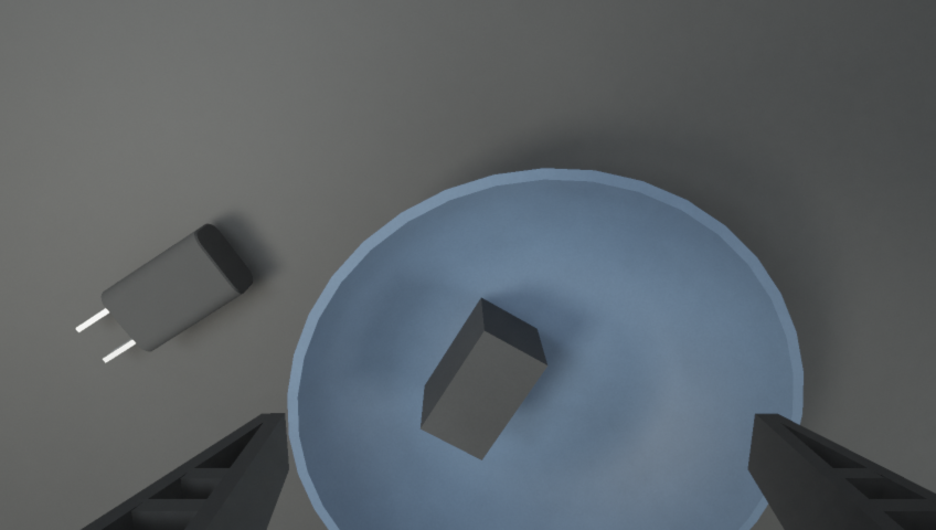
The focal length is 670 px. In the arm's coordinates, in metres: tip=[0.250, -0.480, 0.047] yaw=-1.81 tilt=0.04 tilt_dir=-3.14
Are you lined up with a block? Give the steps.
Block: at (482, 379)
Going straight down, the gripper lands at: (491, 266)
Error right in the image ≈ -0.004 m
Error up in the image ≈ -0.027 m
Image right, in the arm's axes = (cos(yaw), sin(yaw)) = (cos(-1.81), sin(-1.81)) = (-0.237, -0.972)
Image up, in the arm's axes = (-sin(yaw), cos(yaw)) = (0.972, -0.237)
Move = error right × image right + error up × image up = -0.004 × (-0.237, -0.972) + (-0.027) × (0.972, -0.237) = (-0.025, 0.010) m
New position = tip + move = (0.250, -0.480) + (-0.025, 0.010) = (0.225, -0.470) m
Length of the move = √((-0.025)² + 0.010²) = 0.027 m
Lined up (within 0.02 m)? 0.027 ≥ 0.02, so no
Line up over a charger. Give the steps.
Charger: at (174, 289)
Going straight down, the gripper lands at: (491, 266)
Error right in the image ≈ -0.097 m
Error up in the image ≈ -0.004 m
Image right, in the arm's axes = (cos(yaw), sin(yaw)) = (cos(-1.81), sin(-1.81)) = (-0.237, -0.972)
Image up, in the arm's axes = (-sin(yaw), cos(yaw)) = (0.972, -0.237)
Move = error right × image right + error up × image up = -0.097 × (-0.237, -0.972) + (-0.004) × (0.972, -0.237) = (0.019, 0.095) m
New position = tip + move = (0.250, -0.480) + (0.019, 0.095) = (0.269, -0.385) m
Length of the move = √(0.019² + 0.095²) = 0.097 m
Lined up to begin with (within 0.02 m)? 0.097 ≥ 0.02, so no
